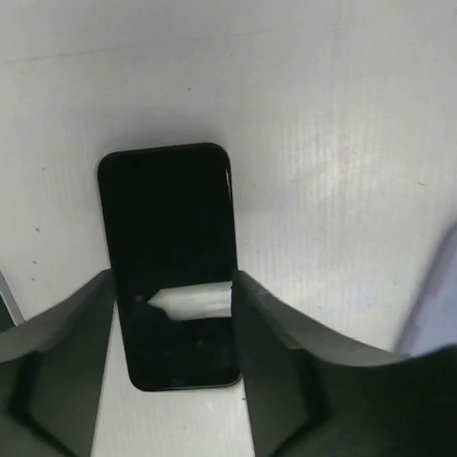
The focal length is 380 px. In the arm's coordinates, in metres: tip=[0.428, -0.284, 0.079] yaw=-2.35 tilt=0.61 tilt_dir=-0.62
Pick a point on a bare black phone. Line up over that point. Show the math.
Bare black phone: pixel (166, 195)
Where the gripper would land: (185, 237)
Offset right in the picture ≈ -0.010 m
Offset up in the picture ≈ 0.023 m
Picture right, in the arm's axes = (cos(yaw), sin(yaw)) = (cos(-2.35), sin(-2.35)) = (-0.703, -0.711)
Picture up, in the arm's axes = (-sin(yaw), cos(yaw)) = (0.711, -0.703)
Move = offset right * picture right + offset up * picture up = -0.010 * (-0.703, -0.711) + 0.023 * (0.711, -0.703) = (0.023, -0.009) m
Goal = tip + move = (0.428, -0.284) + (0.023, -0.009) = (0.451, -0.293) m
Distance to move = sqrt(0.023^2 + (-0.009)^2) = 0.025 m
Lined up before moving (within 0.02 m)? 0.025 >= 0.02, so no
